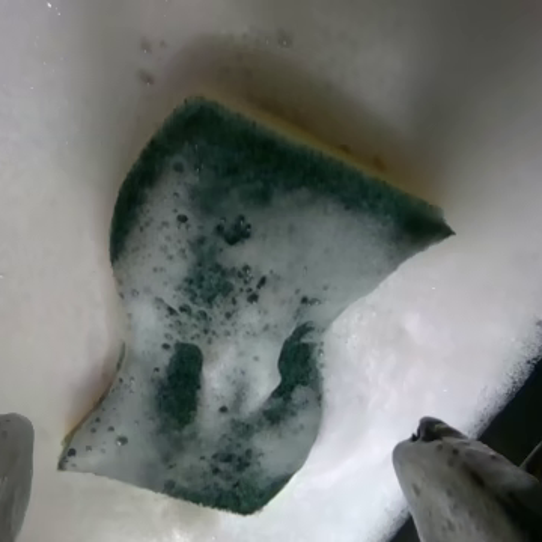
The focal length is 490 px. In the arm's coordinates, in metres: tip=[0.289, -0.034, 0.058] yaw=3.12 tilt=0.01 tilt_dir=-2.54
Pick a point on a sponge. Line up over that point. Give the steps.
Sponge: at (264, 231)
Spot straight below the gripper: (209, 346)
Gap right in the image ≈ 0.011 m
Gap up in the image ≈ 0.031 m
Image right, in the arm's axes = (cos(yaw), sin(yaw)) = (cos(3.12), sin(3.12)) = (-1.000, 0.022)
Image up, in the arm's axes = (-sin(yaw), cos(yaw)) = (-0.022, -1.000)
Move = gap right · image right + gap up · image up = 0.011 · (-1.000, 0.022) + 0.031 · (-0.022, -1.000) = (-0.012, -0.031) m
Goal = tip + move = (0.289, -0.034) + (-0.012, -0.031) = (0.277, -0.065) m
Distance to move = √((-0.012)² + (-0.031)²) = 0.033 m
Lined up to begin with (within 0.02 m)? 0.033 ≥ 0.02, so no
